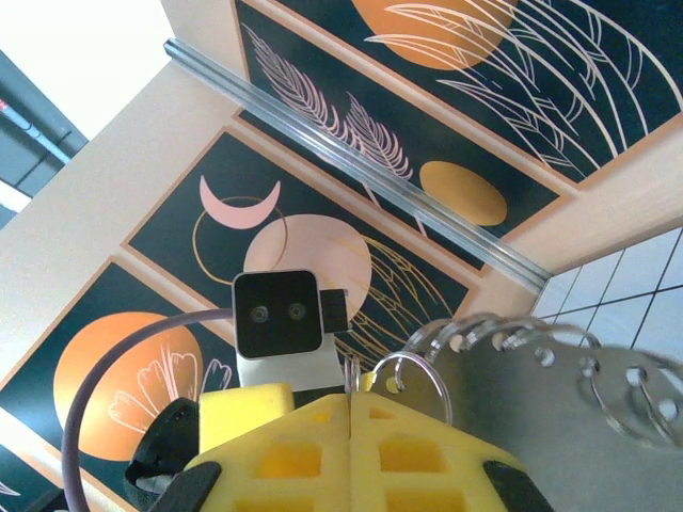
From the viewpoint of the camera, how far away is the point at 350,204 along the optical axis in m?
0.87

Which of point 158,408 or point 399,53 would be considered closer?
point 399,53

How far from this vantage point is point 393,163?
2.722ft

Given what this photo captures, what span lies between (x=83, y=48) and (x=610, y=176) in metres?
1.48

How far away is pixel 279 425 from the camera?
7.5 cm

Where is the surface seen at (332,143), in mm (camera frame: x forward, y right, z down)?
(876, -18, -243)

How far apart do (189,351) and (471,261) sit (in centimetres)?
57.6

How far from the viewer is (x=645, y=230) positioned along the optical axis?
0.58m

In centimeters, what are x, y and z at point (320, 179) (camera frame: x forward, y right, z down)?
(88.2, -4.3, -16.9)

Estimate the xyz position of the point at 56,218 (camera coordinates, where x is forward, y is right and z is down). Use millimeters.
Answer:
(817, -558, -83)

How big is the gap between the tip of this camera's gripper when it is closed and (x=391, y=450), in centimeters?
2.3

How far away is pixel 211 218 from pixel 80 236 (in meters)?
0.25

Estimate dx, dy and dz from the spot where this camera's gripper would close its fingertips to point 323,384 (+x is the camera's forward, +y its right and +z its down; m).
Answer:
(0.117, -0.011, 0.027)

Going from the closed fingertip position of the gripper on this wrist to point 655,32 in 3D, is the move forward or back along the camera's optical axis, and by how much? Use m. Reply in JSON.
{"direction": "forward", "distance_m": 0.287}

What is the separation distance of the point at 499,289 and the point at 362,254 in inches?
11.27

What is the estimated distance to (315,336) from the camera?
0.691 ft

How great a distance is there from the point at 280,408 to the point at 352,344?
70.7 centimetres

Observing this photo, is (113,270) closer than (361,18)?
No

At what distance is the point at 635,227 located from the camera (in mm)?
592

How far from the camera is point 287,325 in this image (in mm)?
208

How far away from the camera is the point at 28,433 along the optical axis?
2.379 feet

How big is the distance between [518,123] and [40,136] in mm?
2734

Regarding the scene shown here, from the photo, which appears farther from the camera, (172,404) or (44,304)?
(44,304)

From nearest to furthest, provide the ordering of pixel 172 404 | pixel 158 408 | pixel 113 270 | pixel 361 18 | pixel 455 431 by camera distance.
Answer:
pixel 455 431 → pixel 172 404 → pixel 361 18 → pixel 158 408 → pixel 113 270

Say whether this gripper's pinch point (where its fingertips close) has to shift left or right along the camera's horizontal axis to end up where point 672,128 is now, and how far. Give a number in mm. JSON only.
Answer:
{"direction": "right", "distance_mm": 350}

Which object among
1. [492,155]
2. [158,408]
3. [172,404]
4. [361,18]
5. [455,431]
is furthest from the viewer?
[158,408]

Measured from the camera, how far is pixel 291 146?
0.90 meters
